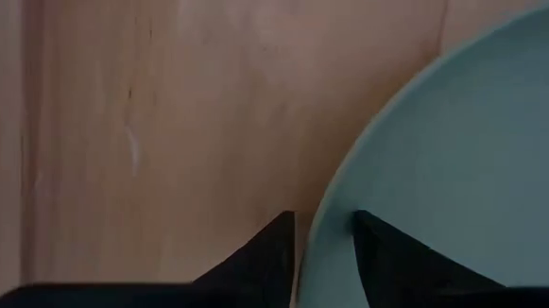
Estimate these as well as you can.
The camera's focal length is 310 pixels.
In the gripper's own coordinates, how far up or down is the plate at pixel (468, 170) from its approach axis?
=> 0.8in up
